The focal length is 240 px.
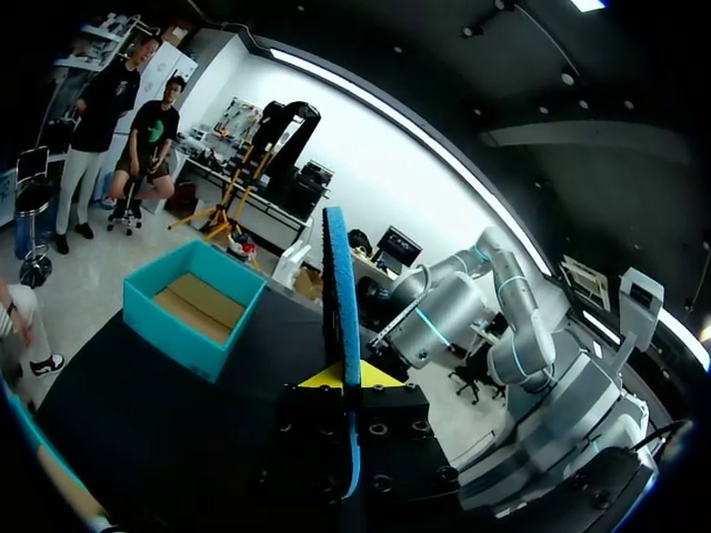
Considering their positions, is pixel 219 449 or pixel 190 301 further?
pixel 190 301

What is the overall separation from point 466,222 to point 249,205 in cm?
327.2

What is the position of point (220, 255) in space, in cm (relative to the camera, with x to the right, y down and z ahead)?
(-44.7, -5.4, 69.8)

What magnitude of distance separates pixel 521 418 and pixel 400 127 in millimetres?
3408

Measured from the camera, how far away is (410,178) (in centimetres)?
306.9

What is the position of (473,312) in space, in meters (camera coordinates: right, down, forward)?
(0.213, 0.072, 0.374)

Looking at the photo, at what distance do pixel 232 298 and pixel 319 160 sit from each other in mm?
2635

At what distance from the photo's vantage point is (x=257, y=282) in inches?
29.21

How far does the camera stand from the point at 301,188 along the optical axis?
2.574 m

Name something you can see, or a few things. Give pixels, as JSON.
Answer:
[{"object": "insole", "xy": [342, 300]}]

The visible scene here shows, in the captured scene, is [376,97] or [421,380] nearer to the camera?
[376,97]

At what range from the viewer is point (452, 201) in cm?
323.9

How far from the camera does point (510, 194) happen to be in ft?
9.332

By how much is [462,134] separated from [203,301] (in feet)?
10.868

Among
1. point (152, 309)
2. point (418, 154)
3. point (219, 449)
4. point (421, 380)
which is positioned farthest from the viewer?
point (418, 154)

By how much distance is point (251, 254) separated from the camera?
2.219m

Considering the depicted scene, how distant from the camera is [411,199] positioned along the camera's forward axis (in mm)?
3169

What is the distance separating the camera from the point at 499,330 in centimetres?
389.8
